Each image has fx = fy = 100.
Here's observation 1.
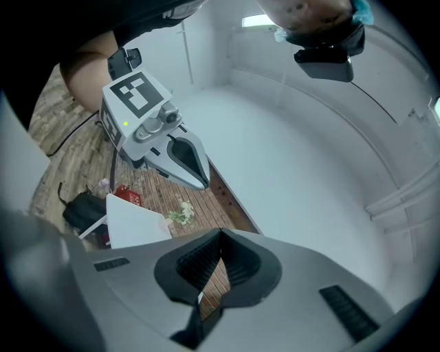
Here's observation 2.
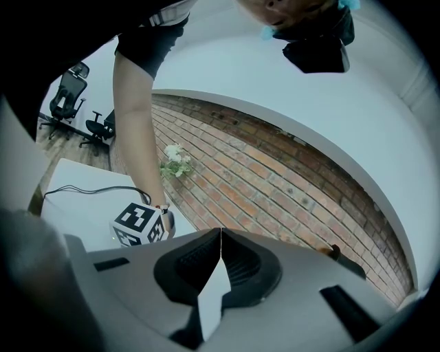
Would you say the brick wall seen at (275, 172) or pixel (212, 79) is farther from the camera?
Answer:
Pixel (212, 79).
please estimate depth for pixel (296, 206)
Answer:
Approximately 378 millimeters.
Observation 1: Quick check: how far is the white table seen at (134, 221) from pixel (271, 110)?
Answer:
Approximately 2219 millimeters.
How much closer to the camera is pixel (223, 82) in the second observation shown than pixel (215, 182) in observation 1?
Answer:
550 millimeters.
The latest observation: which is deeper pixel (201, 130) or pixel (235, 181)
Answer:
Pixel (201, 130).
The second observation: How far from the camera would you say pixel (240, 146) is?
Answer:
Approximately 528 millimeters.
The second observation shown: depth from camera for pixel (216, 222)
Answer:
Approximately 490 millimeters.
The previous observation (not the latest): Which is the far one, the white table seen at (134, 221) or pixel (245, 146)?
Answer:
Pixel (245, 146).
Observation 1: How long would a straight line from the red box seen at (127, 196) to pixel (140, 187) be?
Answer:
Approximately 266 millimeters.
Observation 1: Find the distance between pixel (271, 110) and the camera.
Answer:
Approximately 1504 millimeters.
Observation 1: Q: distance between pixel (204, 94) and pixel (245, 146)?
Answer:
Approximately 1859 millimeters.
